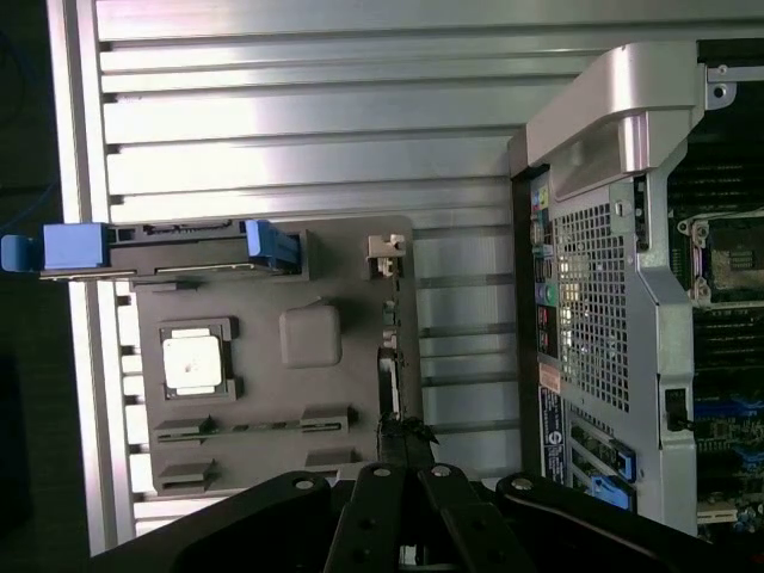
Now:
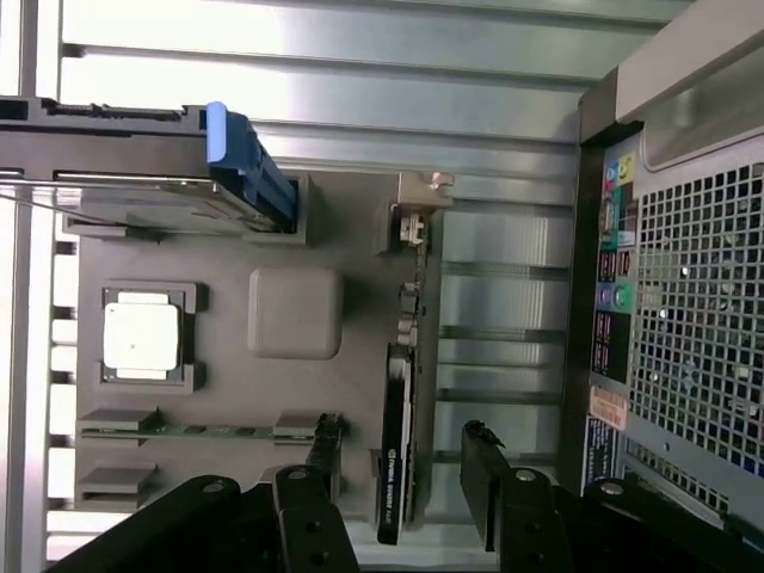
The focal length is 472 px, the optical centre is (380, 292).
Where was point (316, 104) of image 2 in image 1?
[302, 168]
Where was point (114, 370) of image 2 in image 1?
[174, 390]
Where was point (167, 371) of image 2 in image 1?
[215, 386]
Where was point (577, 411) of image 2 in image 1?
[529, 383]
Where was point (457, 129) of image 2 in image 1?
[416, 175]
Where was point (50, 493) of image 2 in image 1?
[134, 489]
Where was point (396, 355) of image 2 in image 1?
[384, 355]
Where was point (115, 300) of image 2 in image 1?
[169, 336]
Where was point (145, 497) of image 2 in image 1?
[208, 483]
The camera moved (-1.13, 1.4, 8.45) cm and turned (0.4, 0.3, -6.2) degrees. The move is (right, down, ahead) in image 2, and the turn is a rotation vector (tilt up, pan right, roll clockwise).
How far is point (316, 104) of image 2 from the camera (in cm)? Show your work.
Match in image 1: (302, 168)
Lens distortion: small
Corrected for the turn = (302, 168) rotated by (-0.4, -0.3, 6.2) degrees = (313, 164)
Disparity in y = 164 − 104 = 60 px
Pixels from centre = 164 − 292 = -128 px
Depth = (focal length × move down − pixels from centre × move ahead) / disparity = (472 × 1.4 − (-128) × 8.45) / 60 = (660.8 − (-1081.6)) / 60 = 1742.4 / 60 = 29.0 cm
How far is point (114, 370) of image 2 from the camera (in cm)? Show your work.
Match in image 1: (174, 390)
Lens distortion: small
Corrected for the turn = (174, 390) rotated by (-0.4, -0.3, 6.2) degrees = (161, 371)
Disparity in x = 161 − 114 = 47 px
Pixels from centre = 161 − 380 = -219 px
Depth = (focal length × move right − pixels from centre × move ahead) / disparity = (472 × (-1.13) − (-219) × 8.45) / 47 = (-533.36 − (-1850.55)) / 47 = 1317.19 / 47 = 28.0 cm
